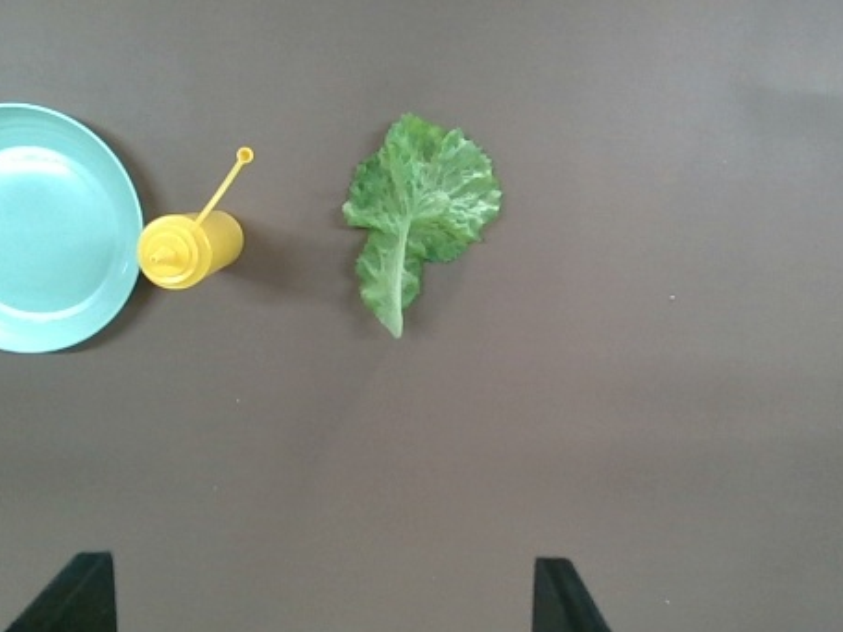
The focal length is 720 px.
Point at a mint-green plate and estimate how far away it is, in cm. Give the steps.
Pixel: (17, 207)
Opposite edges: (19, 104), (19, 352)
Size in pixels = 352 - 104 = 248 px
Real size ≈ 19.9 cm
Depth = focal length × real size / size in pixels = 720 × 19.9 / 248 = 57.8 cm
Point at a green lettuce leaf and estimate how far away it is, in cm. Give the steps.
Pixel: (424, 198)
Opposite edges: (358, 276), (470, 141)
Size in pixels = √((470 - 358)² + (276 - 141)²) = 175 px
Real size ≈ 14.1 cm
Depth = focal length × real size / size in pixels = 720 × 14.1 / 175 = 58.0 cm
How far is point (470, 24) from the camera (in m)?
0.57
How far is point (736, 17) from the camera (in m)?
0.57
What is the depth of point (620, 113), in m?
0.58
